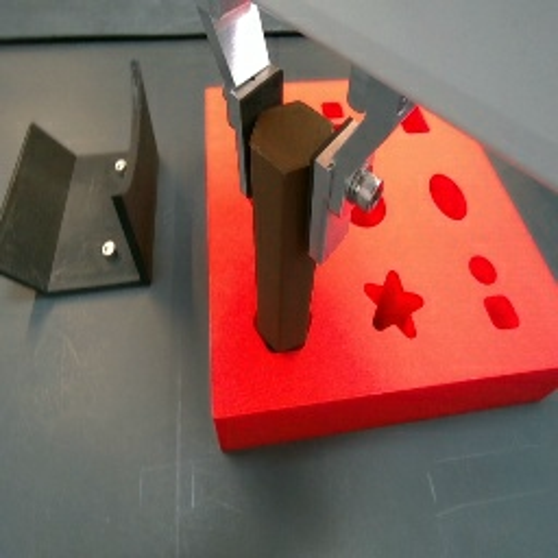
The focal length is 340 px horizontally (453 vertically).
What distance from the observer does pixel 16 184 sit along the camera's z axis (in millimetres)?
263

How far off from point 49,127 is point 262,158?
0.333 meters

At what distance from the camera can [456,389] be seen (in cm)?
19.9

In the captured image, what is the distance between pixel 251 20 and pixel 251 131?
0.098 ft

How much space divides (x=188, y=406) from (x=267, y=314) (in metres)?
0.089

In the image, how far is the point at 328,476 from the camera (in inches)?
8.40

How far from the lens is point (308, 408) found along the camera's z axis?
0.187m

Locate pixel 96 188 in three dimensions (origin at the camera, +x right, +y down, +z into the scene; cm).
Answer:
(-15.9, -6.1, 30.5)

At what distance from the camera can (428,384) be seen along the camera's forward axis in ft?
0.623

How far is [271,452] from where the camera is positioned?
21.8 cm

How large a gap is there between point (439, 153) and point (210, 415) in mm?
237

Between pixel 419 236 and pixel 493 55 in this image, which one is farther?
pixel 419 236

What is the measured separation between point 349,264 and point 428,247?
2.30 inches

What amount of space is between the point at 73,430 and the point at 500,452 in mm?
281

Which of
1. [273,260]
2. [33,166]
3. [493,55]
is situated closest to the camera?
[493,55]

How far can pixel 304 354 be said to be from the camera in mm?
195

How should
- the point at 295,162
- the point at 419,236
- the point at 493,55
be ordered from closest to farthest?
the point at 493,55
the point at 295,162
the point at 419,236

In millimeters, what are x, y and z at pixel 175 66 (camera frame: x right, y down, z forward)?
(-118, -193, 409)

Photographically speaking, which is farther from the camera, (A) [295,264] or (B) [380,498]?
(B) [380,498]

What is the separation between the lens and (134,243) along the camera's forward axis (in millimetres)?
239

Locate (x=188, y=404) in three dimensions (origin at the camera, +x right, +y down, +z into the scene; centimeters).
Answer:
(-5.7, 6.4, 23.0)

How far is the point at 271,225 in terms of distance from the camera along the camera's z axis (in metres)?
0.137
